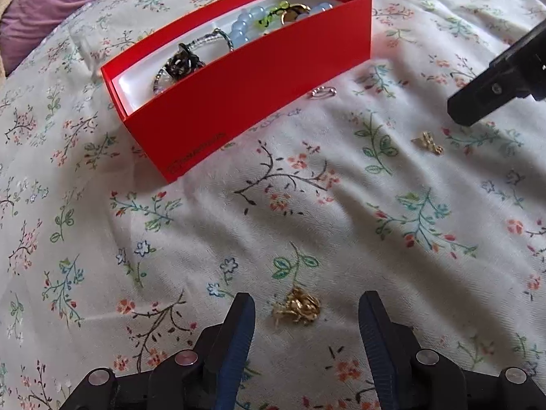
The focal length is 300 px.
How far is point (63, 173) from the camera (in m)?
0.184
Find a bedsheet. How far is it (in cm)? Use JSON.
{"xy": [498, 246], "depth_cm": 13.0}
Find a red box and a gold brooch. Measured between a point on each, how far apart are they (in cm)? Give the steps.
Red box: at (226, 96), depth ≈ 15.8 cm
Gold brooch: at (303, 307), depth ≈ 13.2 cm
Offset in the image plane ≈ 11.9 cm
Depth offset = 15.8 − 13.2 = 2.6 cm
Straight-line distance = √(offset in the image plane² + depth offset²) = √(11.9² + 2.6²) = 12.2 cm
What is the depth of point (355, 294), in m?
0.131
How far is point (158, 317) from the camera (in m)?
0.130
